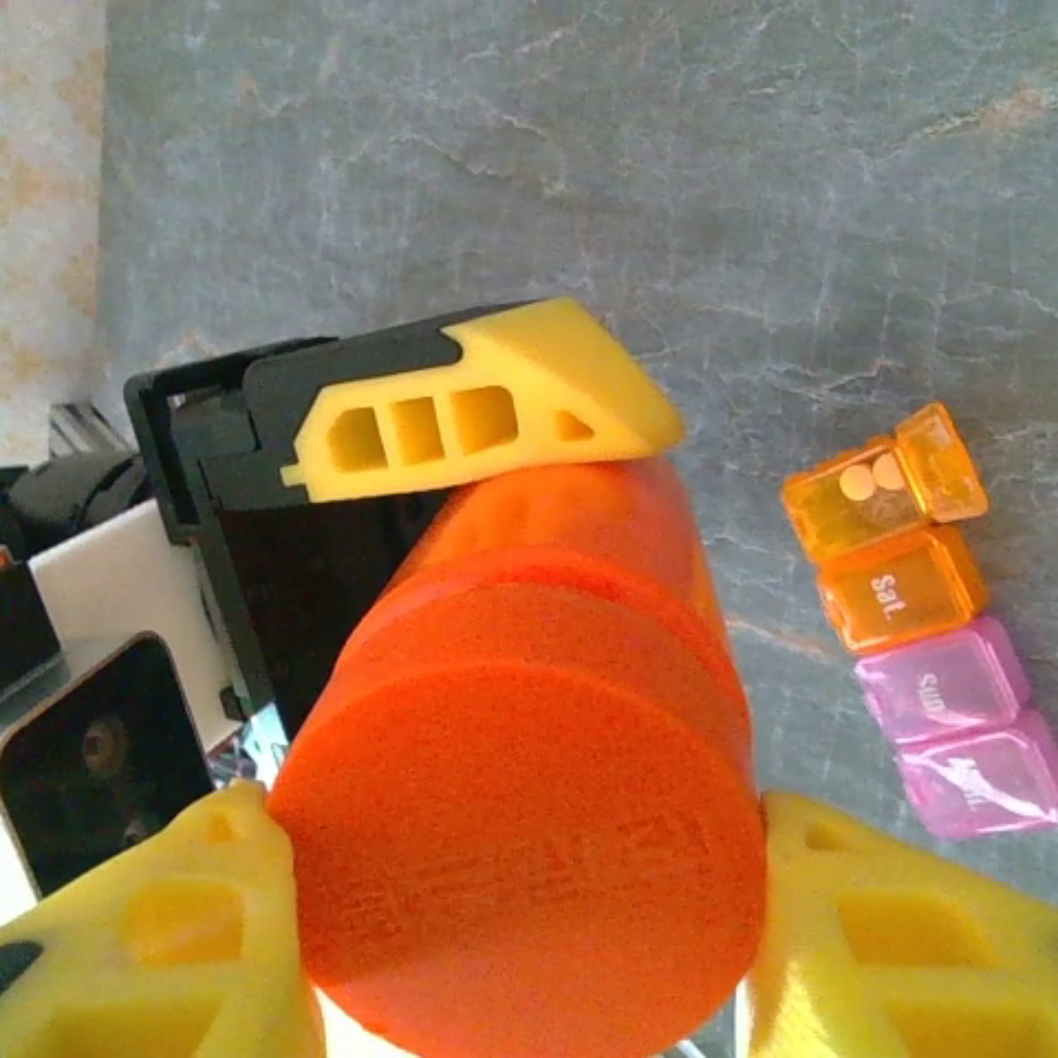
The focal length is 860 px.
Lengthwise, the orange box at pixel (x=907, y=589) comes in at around 1.7 inches.
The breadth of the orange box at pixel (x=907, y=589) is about 1.1 inches.
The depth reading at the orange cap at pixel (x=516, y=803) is 3.0 inches.
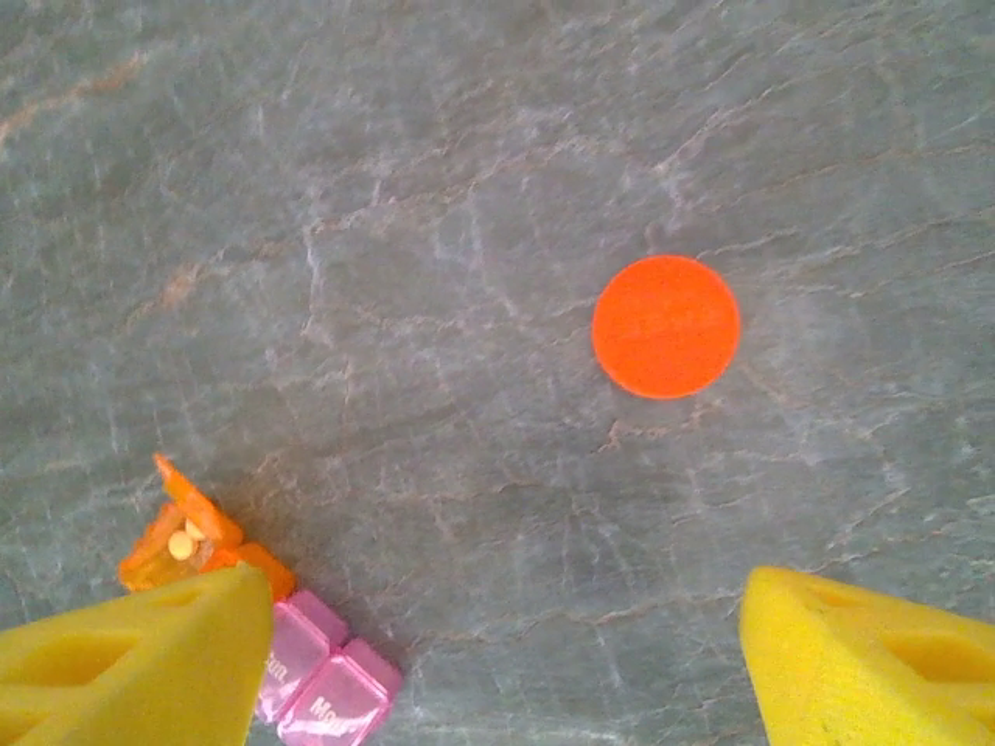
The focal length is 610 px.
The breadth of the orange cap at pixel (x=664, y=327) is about 2.0 inches.
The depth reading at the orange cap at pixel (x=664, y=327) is 8.6 inches.
